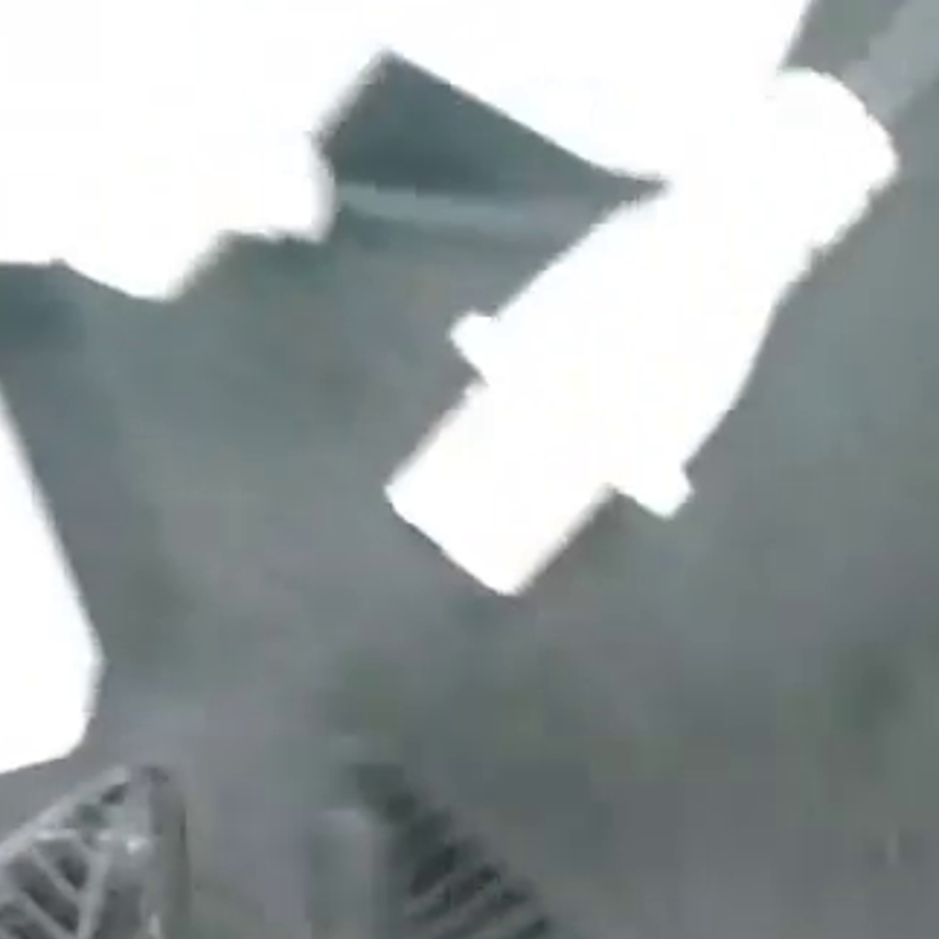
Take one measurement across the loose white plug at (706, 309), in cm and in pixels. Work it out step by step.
Physical size ≈ 5.7 cm
Edges: (419, 530), (894, 165)
Apparent size = √((894 - 419)² + (530 - 165)²) = 599 px
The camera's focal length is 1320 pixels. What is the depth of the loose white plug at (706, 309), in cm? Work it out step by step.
Depth = focal length · physical size / apparent size = 1320 · 5.7 / 599 = 12.6 cm
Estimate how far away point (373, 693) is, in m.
0.148
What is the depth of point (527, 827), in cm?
15.5
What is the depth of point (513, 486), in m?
0.128
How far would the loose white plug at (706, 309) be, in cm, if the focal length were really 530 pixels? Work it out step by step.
Depth = focal length · physical size / apparent size = 530 · 5.7 / 599 = 5.0 cm
